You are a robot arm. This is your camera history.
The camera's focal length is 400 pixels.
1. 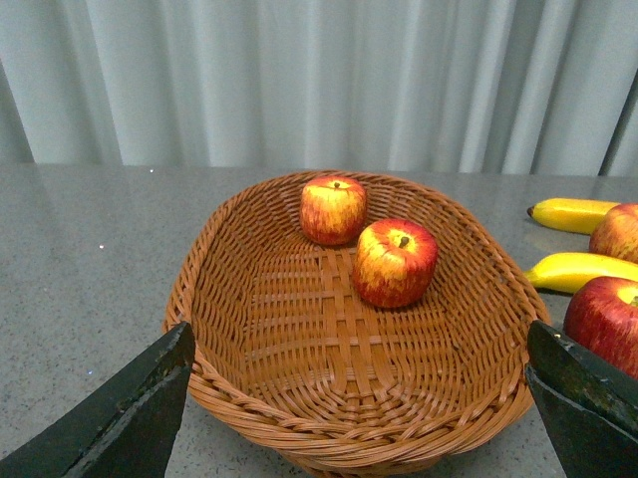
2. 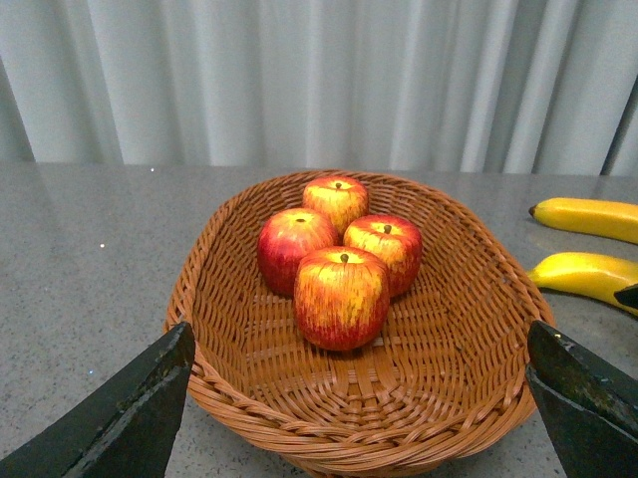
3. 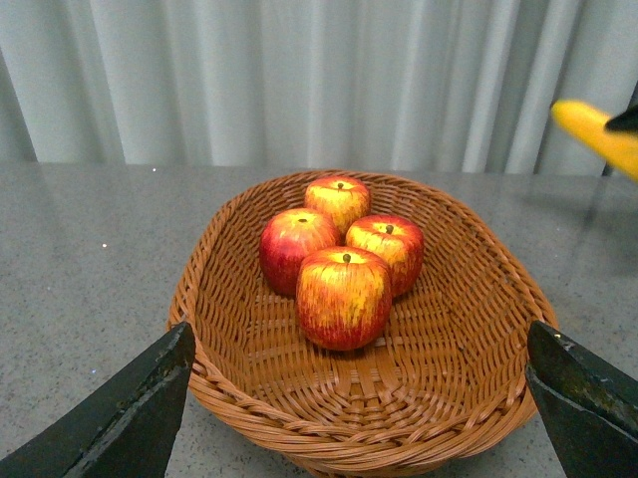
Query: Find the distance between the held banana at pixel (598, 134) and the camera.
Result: 390 mm
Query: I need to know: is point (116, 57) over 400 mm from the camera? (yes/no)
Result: yes
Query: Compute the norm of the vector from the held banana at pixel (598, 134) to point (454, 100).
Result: 274 mm
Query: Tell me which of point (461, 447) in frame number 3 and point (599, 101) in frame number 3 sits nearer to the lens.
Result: point (461, 447) in frame number 3
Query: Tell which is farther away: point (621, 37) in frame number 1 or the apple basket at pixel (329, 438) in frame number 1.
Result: point (621, 37) in frame number 1
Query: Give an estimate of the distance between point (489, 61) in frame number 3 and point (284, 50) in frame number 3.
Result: 306 mm
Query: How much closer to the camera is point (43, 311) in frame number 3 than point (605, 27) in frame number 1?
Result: 226 mm
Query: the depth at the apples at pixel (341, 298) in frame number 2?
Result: 252 mm
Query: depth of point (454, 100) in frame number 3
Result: 628 mm
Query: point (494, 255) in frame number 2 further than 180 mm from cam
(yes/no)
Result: yes
